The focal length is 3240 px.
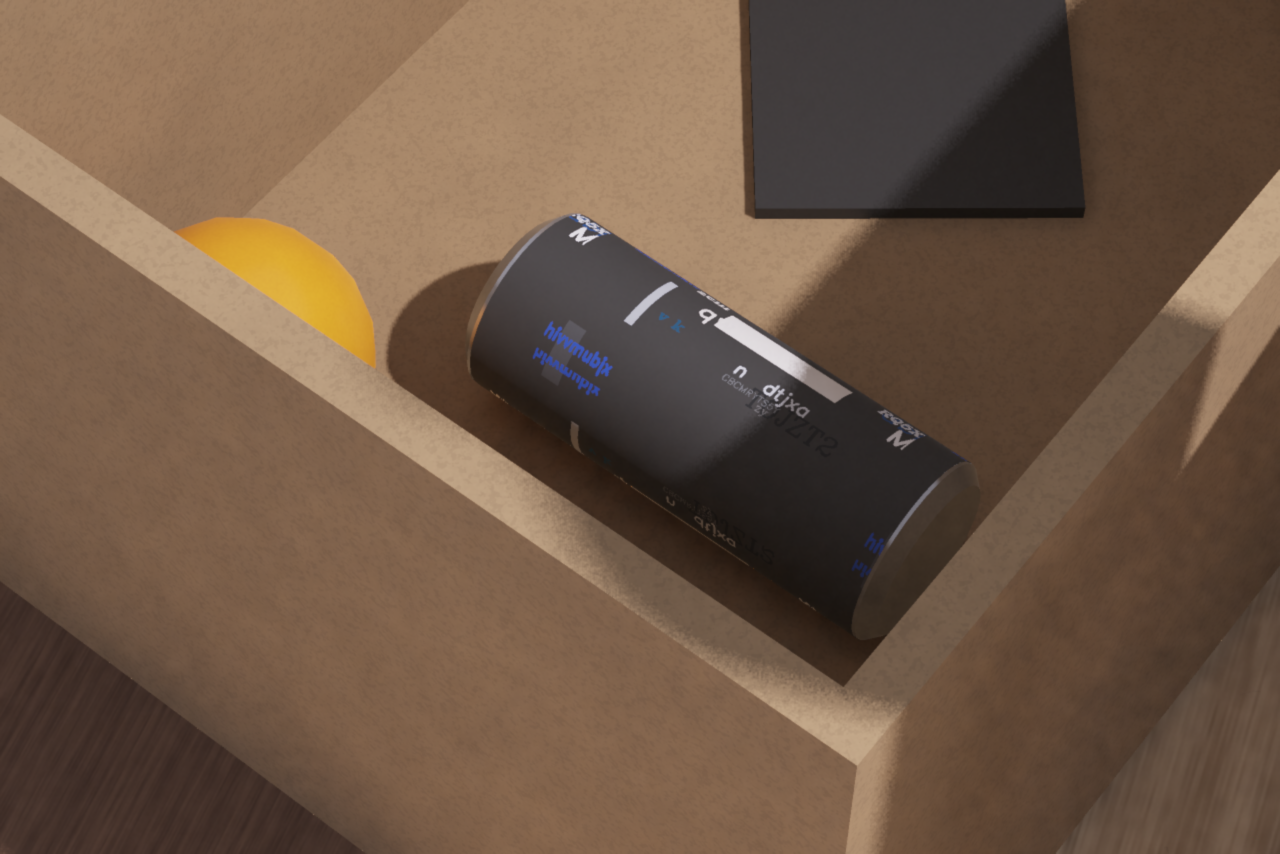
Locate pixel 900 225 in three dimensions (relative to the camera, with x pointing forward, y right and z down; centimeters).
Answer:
(90.8, 7.3, -5.7)

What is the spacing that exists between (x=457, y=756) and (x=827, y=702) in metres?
0.15

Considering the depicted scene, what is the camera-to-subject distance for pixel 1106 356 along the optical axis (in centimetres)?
88.5

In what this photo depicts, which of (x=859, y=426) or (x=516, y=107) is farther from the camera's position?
(x=516, y=107)

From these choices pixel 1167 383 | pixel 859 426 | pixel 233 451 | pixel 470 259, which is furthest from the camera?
pixel 470 259

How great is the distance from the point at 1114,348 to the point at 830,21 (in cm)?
13.3

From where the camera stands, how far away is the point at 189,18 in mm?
828

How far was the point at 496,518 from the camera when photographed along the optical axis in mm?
606

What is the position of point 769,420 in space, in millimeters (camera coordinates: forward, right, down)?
(812, 32, -2)

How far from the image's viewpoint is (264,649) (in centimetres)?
74.9

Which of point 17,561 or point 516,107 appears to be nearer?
point 17,561

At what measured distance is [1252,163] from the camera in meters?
0.92

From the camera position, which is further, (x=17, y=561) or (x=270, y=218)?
(x=270, y=218)

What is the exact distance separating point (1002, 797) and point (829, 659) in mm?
131

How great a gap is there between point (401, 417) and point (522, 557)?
36mm

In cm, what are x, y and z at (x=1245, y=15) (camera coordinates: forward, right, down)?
(94.9, 17.7, -12.1)

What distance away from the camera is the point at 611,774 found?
26.01 inches

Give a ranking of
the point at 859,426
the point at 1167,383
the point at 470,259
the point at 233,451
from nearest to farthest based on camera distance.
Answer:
the point at 1167,383, the point at 233,451, the point at 859,426, the point at 470,259

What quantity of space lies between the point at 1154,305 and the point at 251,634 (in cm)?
28.6

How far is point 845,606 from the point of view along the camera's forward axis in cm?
80.8

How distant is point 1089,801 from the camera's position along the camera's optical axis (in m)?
0.81

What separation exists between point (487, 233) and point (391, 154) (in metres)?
0.04

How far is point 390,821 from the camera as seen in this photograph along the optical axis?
77.8cm
